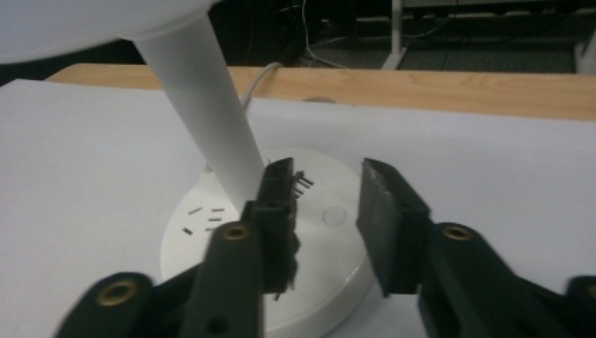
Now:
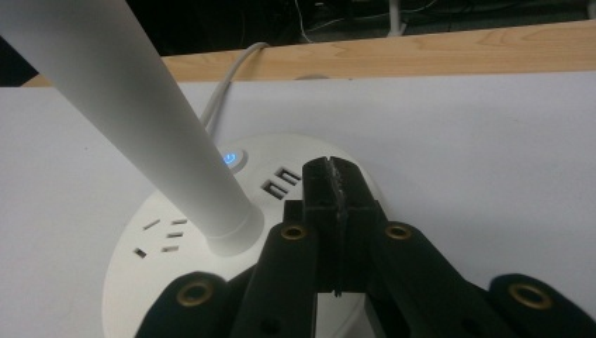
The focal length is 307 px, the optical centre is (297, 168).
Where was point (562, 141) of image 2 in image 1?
[513, 171]
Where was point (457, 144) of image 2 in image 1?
[434, 167]
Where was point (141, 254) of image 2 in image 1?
[188, 232]
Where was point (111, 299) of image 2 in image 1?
[167, 263]
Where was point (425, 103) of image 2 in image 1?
[413, 132]
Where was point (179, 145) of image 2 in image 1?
[244, 154]
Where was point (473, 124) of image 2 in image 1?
[448, 152]
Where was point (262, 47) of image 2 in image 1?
[276, 66]
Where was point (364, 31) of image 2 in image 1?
[366, 51]
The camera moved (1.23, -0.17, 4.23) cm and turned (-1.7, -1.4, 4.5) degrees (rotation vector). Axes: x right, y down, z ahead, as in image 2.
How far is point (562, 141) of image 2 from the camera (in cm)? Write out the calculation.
In image 1: (513, 171)
Lens distortion: small
Without the rotation = (513, 171) rotated by (1.7, 1.4, -4.5) degrees = (524, 144)
Shift in x = 524 - 562 = -38 px
Pixels from centre = 524 - 297 = 227 px
Depth = (focal length * move right - pixels from centre * move ahead) / shift = (307 * 1.23 - 227 * 4.23) / (-38) = (377.61 - 960.21) / (-38) = -582.6 / (-38) = 15.3 cm
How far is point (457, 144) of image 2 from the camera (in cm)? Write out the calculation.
In image 1: (434, 167)
Lens distortion: small
Without the rotation = (434, 167) rotated by (1.7, 1.4, -4.5) degrees = (442, 147)
Shift in x = 442 - 457 = -15 px
Pixels from centre = 442 - 297 = 145 px
Depth = (focal length * move right - pixels from centre * move ahead) / shift = (307 * 1.23 - 145 * 4.23) / (-15) = (377.61 - 613.35) / (-15) = -235.74 / (-15) = 15.7 cm
